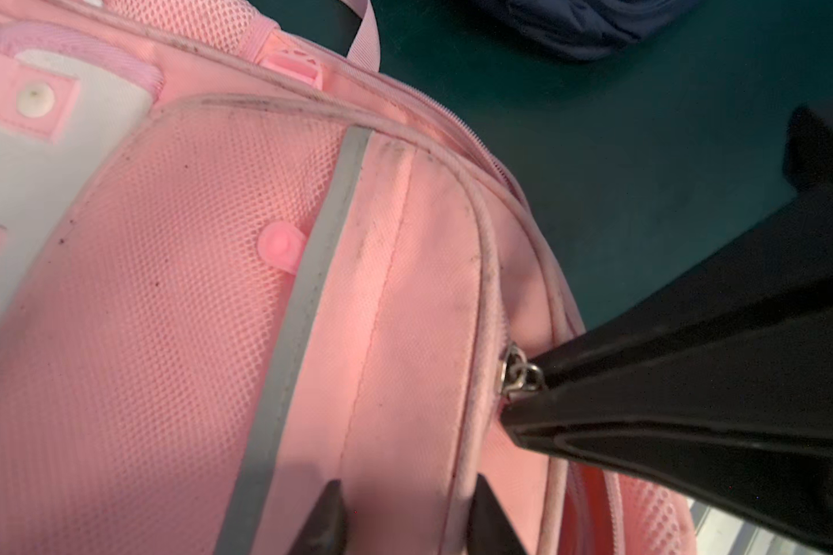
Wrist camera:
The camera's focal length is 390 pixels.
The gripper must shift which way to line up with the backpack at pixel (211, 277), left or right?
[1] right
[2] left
[2]
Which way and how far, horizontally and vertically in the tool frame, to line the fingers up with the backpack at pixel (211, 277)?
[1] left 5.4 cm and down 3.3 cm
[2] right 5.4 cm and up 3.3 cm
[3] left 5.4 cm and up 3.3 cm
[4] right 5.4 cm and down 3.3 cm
[3]
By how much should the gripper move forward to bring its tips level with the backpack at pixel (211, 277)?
2.8 cm
